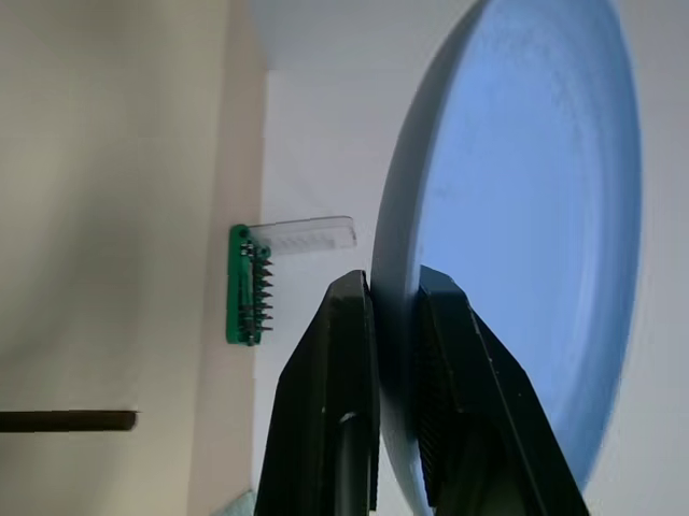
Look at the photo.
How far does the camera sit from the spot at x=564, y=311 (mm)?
192
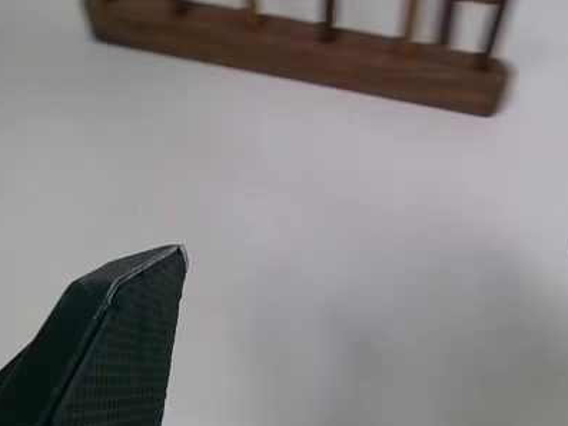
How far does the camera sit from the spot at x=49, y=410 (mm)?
60
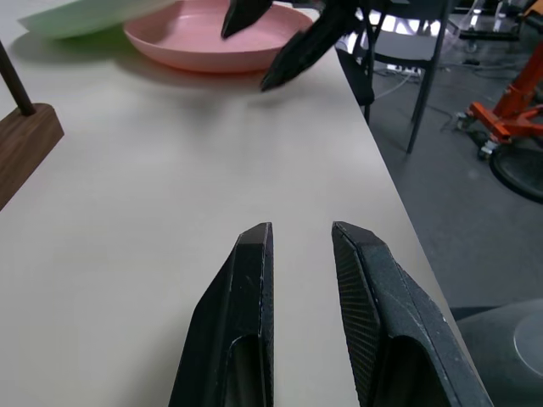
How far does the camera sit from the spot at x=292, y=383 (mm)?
110
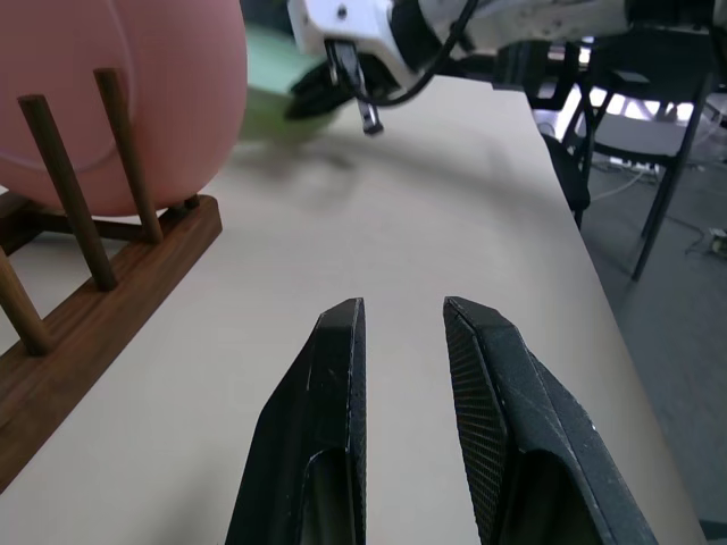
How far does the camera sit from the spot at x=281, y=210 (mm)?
291
